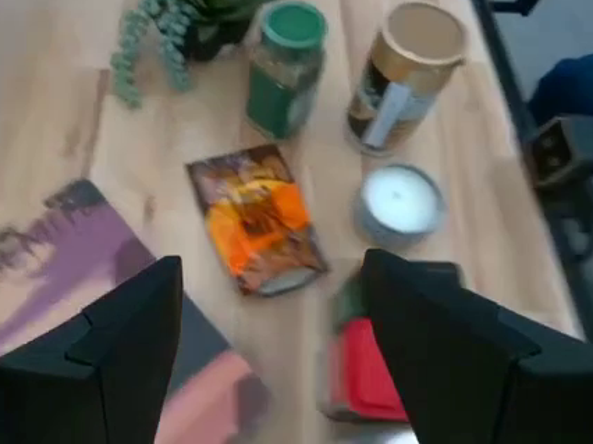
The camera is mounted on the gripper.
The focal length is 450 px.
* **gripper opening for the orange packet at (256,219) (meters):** 0.077
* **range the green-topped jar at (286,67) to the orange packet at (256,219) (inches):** 4.4
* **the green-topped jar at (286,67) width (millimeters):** 51
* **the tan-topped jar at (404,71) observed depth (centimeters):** 29.7
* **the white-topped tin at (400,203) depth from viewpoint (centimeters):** 33.2
